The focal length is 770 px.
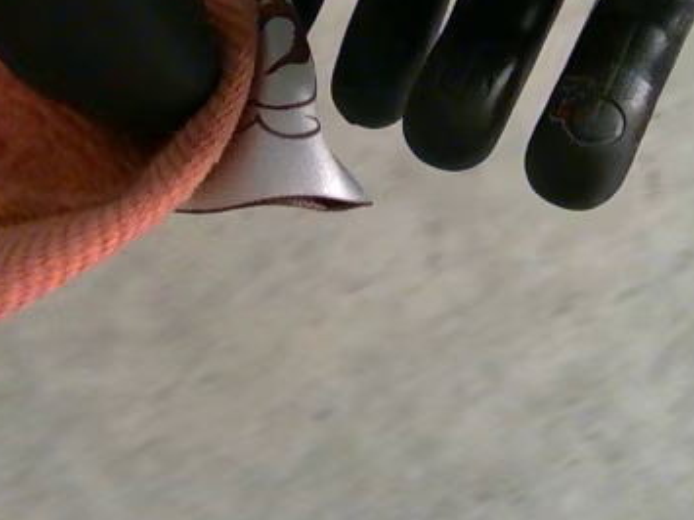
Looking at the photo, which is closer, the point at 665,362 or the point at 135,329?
the point at 135,329

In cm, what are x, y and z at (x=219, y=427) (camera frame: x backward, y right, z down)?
(-55.2, -8.9, 11.6)

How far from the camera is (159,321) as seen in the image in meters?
0.534

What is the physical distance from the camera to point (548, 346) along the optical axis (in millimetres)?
633

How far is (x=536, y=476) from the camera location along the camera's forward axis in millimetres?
636

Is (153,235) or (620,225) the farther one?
(620,225)

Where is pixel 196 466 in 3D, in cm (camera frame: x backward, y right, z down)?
(-54.9, -10.5, 14.2)

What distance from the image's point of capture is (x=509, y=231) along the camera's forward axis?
2.022 ft

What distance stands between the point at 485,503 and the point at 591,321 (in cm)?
16.9

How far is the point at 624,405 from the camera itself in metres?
0.659

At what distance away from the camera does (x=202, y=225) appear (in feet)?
1.769

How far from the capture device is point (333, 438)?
0.580 meters

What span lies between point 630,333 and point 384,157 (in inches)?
10.42

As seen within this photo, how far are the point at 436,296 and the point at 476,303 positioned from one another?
0.034 metres

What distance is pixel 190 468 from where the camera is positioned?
1.796 ft

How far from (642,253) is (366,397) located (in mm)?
270

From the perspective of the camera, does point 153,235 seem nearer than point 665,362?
Yes
